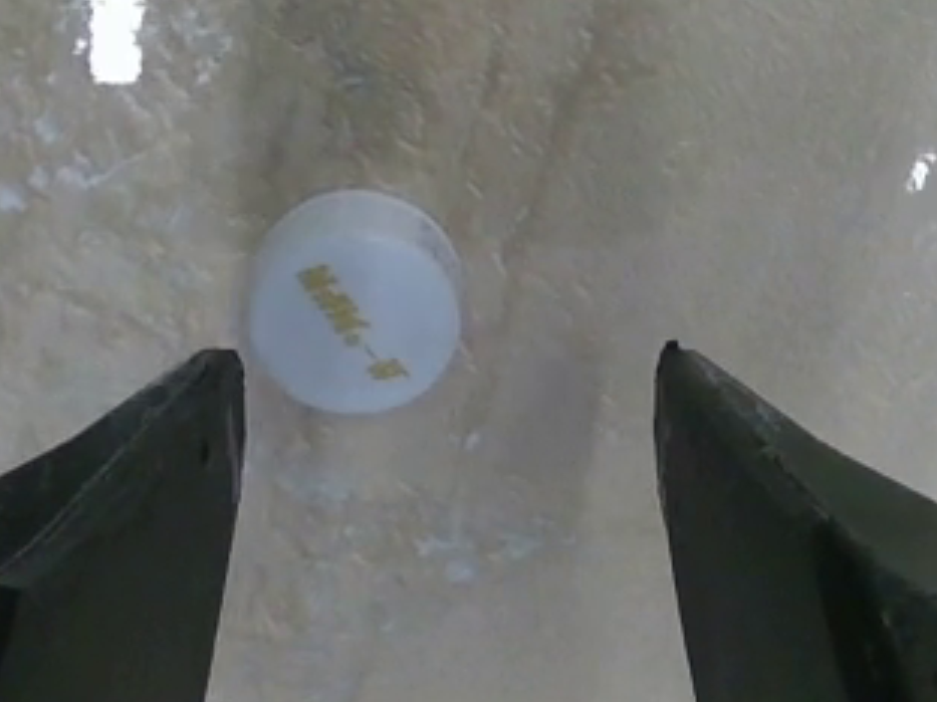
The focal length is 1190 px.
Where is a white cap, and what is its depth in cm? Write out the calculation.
Pixel: (354, 281)
Endpoints: (354, 191), (354, 411)
Span in the image = 411 - 191 = 220 px
True span ~ 3.1 cm
Depth = focal length * true span / span in the image = 1190 * 3.1 / 220 = 16.8 cm
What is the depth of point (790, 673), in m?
0.089
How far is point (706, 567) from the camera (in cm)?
11.8
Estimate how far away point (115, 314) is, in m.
0.173
